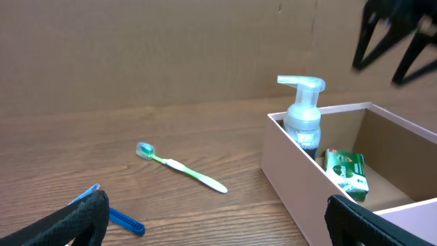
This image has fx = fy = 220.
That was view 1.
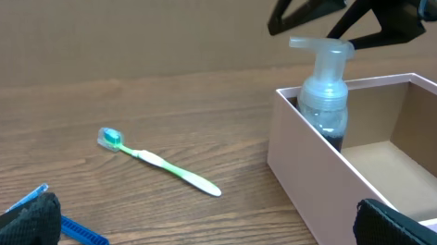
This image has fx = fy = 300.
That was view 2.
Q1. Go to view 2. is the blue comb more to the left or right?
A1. Left.

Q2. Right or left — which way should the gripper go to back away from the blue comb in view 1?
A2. Right.

